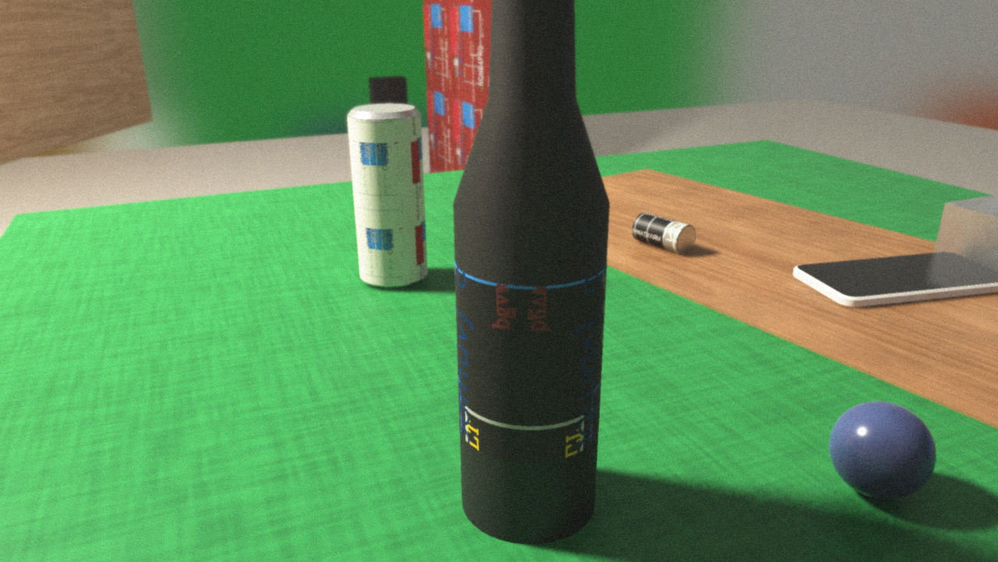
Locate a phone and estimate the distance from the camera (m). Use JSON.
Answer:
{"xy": [898, 279], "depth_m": 0.559}

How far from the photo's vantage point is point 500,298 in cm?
27.2

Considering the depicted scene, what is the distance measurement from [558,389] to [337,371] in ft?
0.675

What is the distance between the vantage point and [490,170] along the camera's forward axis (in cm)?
26.4

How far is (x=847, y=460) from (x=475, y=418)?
0.540 feet

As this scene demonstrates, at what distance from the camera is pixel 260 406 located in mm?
413

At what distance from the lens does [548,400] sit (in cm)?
28.5

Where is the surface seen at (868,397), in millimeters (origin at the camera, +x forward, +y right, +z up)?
(418, 207, -65)

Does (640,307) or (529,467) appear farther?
(640,307)

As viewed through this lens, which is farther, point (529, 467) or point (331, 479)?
point (331, 479)

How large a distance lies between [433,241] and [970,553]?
0.478m

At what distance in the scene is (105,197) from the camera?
3435mm

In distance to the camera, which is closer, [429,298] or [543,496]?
[543,496]

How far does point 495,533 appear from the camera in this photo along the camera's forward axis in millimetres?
312

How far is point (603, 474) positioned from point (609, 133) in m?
4.715

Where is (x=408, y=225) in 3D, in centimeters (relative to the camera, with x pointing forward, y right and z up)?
(55.6, -6.7, 4.1)

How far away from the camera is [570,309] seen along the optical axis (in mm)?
274

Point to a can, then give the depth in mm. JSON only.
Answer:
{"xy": [388, 194], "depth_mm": 542}

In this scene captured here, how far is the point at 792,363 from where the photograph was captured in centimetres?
45.7
